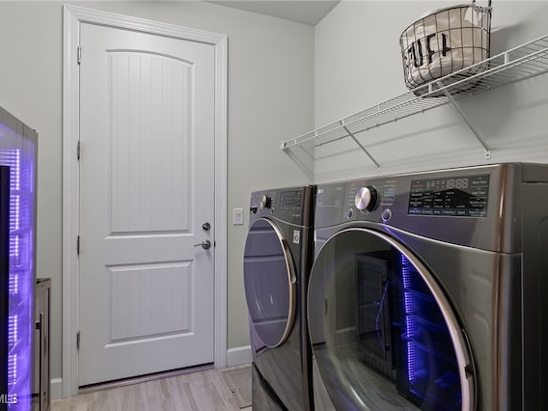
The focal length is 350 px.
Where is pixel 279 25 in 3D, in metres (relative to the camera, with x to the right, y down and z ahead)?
(0.04, -1.31, 2.54)

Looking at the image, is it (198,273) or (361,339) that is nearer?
(361,339)

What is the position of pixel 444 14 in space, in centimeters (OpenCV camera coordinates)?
(60, -67, 125)

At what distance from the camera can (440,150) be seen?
1651 millimetres

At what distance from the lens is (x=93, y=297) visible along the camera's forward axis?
2059 mm

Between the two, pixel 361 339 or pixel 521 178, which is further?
pixel 361 339

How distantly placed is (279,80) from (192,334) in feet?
6.18

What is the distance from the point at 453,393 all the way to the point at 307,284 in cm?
60

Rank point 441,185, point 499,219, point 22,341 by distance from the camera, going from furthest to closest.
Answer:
point 22,341 → point 441,185 → point 499,219

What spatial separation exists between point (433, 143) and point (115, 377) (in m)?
2.25

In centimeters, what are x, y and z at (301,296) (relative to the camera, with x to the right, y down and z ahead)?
(10, 34, 130)

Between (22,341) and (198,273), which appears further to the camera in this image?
(198,273)

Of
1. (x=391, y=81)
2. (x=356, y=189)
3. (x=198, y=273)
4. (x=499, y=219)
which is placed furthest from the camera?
(x=198, y=273)

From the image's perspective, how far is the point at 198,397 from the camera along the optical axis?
1.99 m

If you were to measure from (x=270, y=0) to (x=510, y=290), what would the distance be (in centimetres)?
229

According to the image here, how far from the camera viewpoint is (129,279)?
7.06 ft

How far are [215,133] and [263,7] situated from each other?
36.6 inches

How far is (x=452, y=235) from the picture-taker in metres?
0.73

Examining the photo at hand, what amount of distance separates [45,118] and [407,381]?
84.8 inches

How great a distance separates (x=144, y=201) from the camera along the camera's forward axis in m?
2.18

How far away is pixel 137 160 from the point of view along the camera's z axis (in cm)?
216

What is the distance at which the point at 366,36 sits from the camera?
2.10 meters

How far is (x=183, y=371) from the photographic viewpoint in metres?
2.27
